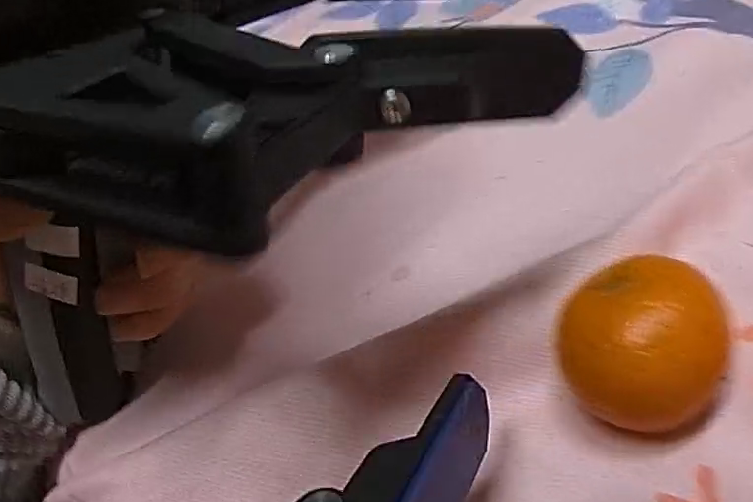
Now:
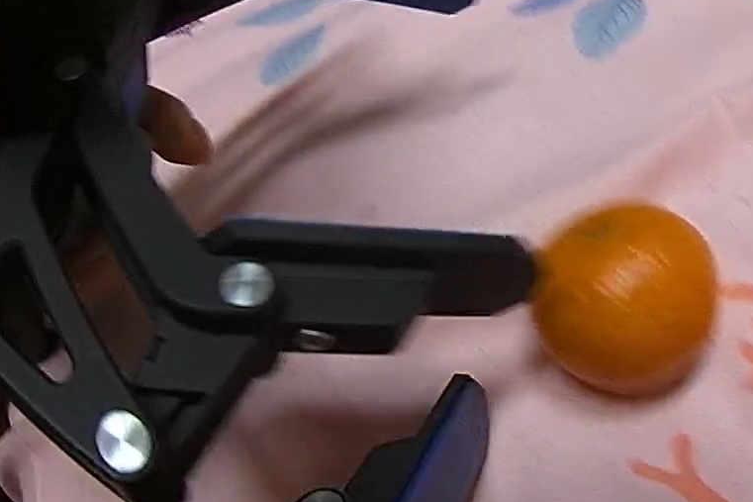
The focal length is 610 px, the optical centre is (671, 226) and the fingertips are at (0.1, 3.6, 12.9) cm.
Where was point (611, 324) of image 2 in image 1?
[631, 368]
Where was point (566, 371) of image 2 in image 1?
[593, 415]
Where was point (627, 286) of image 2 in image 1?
[645, 333]
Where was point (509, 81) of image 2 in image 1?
[523, 144]
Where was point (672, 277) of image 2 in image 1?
[687, 322]
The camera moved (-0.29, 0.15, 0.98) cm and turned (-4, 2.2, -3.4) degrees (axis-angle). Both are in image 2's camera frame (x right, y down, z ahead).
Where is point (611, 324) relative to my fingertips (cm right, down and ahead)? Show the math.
Same point in image 1: (631, 368)
Lens distortion: small
With the camera's turn undone = (631, 368) rotated by (4, -2.2, 3.4) degrees = (601, 321)
Disparity in x = 601 - 611 = -10 px
Pixels from centre = 601 - 671 = -70 px
Depth = (focal length * move right - pixels from centre * move ahead) / disparity = (610 * (-0.29) - (-70) * 0.98) / (-10) = (-176.9 - (-68.6)) / (-10) = -108.3 / (-10) = 10.8 cm
Right of the camera = (x - centre x) * depth / focal length = (611 - 671) * 10.8 / 610 = -1.1 cm
Down from the camera = (y - centre y) * depth / focal length = (324 - 226) * 10.8 / 610 = 1.7 cm
Offset = (right, down, depth) - fingertips = (-1.1, 1.7, 10.8) - (0.1, 3.6, 12.9) = (-1.2, -1.9, -2.1) cm
Would closing now pinch that exact spot? no
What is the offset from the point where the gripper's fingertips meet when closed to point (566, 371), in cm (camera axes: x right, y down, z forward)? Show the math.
Same point in image 1: (593, 415)
Lens distortion: small
With the camera's turn undone = (593, 415) rotated by (4, -2.2, 3.4) degrees = (561, 365)
Disparity in y = 365 - 371 = -6 px, too small to triangulate
Depth ~ 12.4 cm
Right of the camera ~ -2.2 cm
Down from the camera ~ 3.1 cm
Offset = (right, down, depth) - fingertips = (-2.2, 3.1, 12.4) - (0.1, 3.6, 12.9) = (-2.3, -0.5, -0.5) cm
Would closing now pinch that exact spot? maybe
